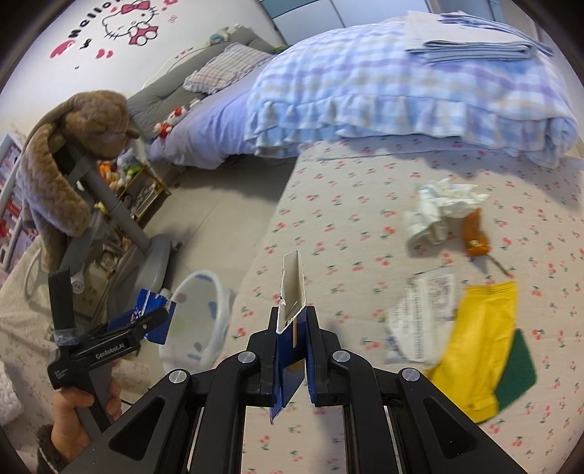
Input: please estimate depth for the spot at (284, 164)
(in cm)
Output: 97.8 cm.
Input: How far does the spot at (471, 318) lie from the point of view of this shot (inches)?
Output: 5.4 in.
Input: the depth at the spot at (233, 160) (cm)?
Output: 121.8 cm.
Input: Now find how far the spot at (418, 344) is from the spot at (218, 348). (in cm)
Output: 22.6 cm.
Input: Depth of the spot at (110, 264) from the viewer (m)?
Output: 1.264 m.
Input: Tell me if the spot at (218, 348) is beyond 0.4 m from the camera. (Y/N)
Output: N.
